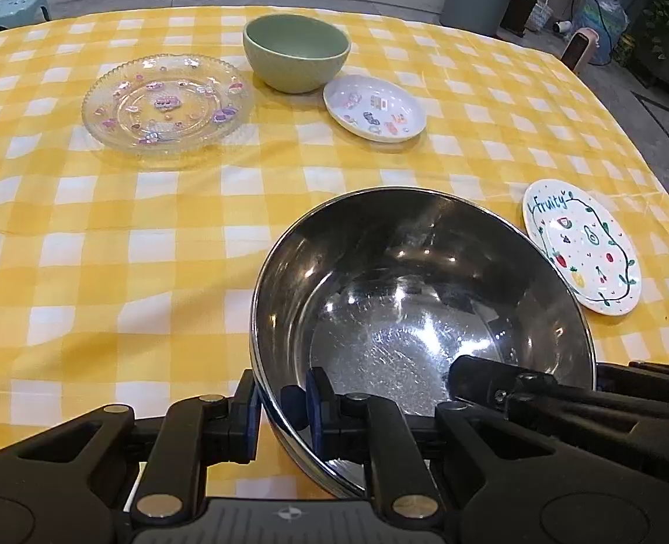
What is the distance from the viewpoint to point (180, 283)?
0.255 m

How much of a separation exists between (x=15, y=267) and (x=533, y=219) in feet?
1.312

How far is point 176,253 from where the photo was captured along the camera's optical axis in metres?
0.265

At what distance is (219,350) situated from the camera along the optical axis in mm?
238

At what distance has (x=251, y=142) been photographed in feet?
1.101

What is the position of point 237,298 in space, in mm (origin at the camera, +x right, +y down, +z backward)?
(-58, 16, -258)

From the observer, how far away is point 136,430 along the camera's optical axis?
0.284ft

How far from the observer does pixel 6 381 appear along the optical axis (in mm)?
192

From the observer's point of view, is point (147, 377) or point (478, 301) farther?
point (147, 377)

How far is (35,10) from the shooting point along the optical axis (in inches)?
36.80

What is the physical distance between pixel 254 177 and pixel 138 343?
0.493 ft

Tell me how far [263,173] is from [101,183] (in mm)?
122

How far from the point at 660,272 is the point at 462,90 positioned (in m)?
0.305

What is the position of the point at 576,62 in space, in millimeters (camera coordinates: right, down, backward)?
(1135, -947, -1614)

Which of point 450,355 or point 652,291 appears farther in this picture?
point 652,291

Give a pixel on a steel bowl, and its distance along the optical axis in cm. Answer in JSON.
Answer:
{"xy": [421, 306], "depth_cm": 20.0}

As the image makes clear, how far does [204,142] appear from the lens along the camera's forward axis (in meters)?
0.321

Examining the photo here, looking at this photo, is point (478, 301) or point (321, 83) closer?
point (478, 301)
